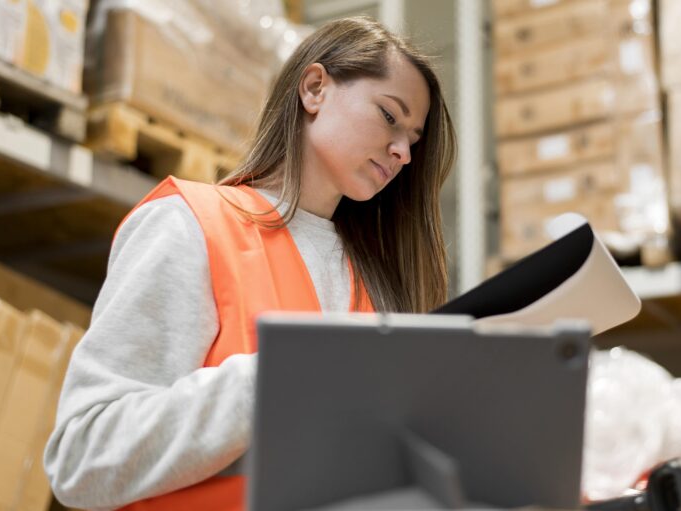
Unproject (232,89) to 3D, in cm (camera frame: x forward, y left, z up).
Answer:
(394, 46, 70)

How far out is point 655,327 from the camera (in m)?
5.21

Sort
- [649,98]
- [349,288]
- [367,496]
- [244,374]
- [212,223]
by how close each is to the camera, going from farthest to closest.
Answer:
[649,98] > [349,288] > [212,223] > [244,374] > [367,496]

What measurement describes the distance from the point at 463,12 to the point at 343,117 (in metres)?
3.97

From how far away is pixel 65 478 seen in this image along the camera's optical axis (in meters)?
1.32

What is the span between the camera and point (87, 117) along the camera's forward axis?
350 cm

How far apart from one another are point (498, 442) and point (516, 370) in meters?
0.08

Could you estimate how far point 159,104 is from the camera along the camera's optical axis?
3537 mm

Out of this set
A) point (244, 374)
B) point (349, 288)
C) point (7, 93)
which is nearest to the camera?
point (244, 374)

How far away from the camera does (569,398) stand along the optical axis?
0.94m

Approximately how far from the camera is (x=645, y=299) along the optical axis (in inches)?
171

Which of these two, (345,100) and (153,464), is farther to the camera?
(345,100)

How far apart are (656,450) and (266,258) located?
2.21 metres

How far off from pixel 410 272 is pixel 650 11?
9.14ft

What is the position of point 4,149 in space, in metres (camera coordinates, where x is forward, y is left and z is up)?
(3.11, 1.12, 0.35)

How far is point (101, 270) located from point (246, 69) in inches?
49.5

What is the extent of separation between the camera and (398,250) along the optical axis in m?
2.01

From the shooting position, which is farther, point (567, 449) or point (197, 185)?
point (197, 185)

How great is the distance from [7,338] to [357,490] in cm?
233

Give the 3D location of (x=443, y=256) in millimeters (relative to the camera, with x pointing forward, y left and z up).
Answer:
(2055, -227, -2)

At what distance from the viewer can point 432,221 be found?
2051 millimetres

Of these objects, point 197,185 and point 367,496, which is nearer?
point 367,496

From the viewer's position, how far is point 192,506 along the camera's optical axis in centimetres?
131
